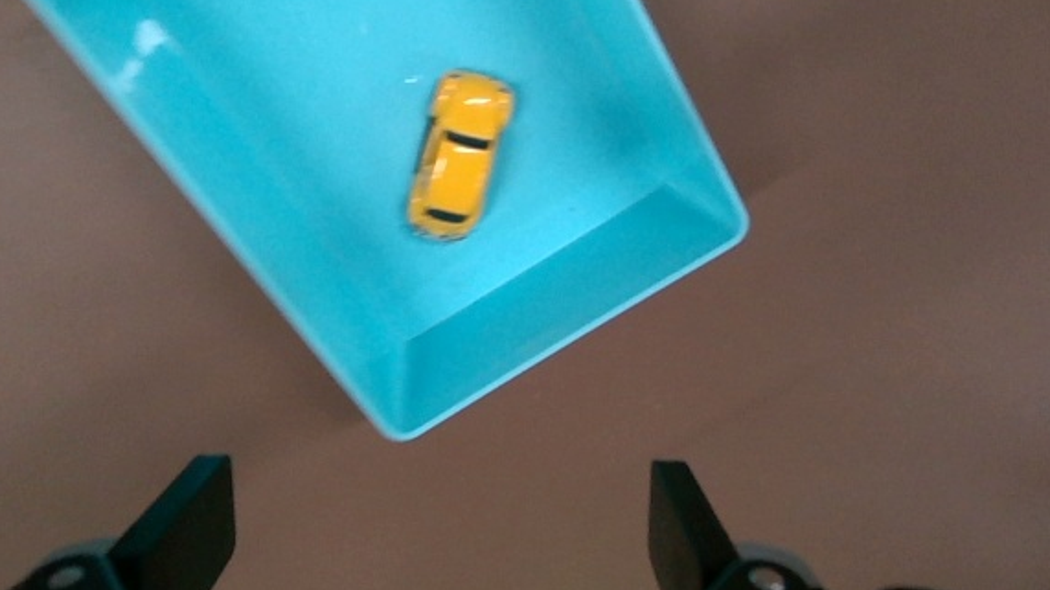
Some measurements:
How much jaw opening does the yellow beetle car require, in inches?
I'd say 1.8 in.

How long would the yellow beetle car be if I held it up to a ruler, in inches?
About 4.2 in.

